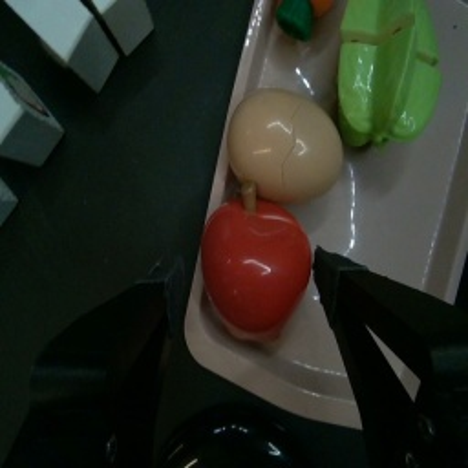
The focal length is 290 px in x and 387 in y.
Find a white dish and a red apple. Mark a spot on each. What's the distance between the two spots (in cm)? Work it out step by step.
White dish: at (399, 212), depth ≈ 18.1 cm
Red apple: at (256, 267), depth ≈ 13.1 cm
Offset in the image plane ≈ 9.7 cm
Depth offset = 18.1 − 13.1 = 5.0 cm
Straight-line distance = √(offset in the image plane² + depth offset²) = √(9.7² + 5.0²) = 10.9 cm
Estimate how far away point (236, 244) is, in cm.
13.5
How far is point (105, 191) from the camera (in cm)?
18.0
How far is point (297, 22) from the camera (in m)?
0.153
